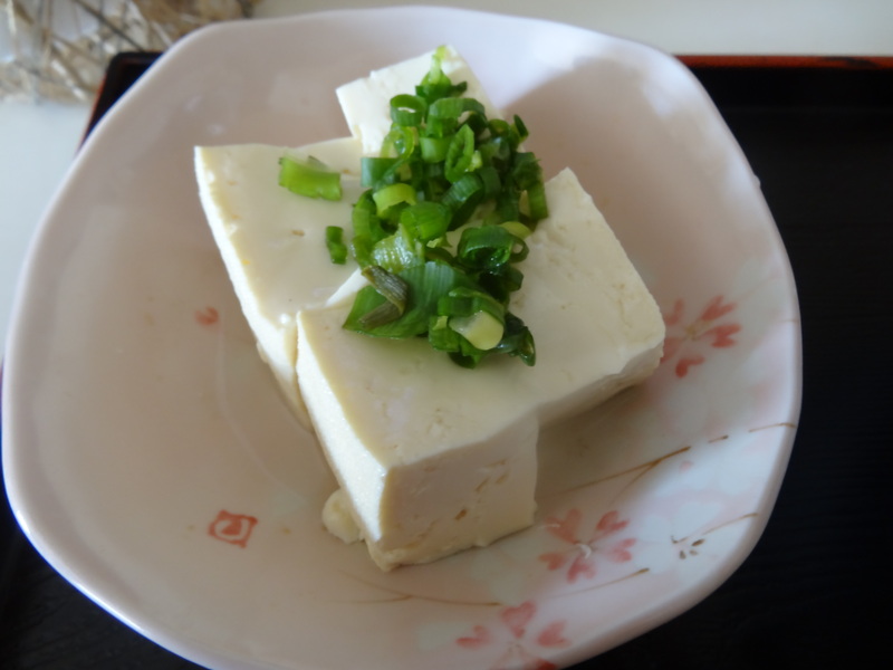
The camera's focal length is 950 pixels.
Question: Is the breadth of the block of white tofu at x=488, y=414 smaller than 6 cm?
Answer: yes

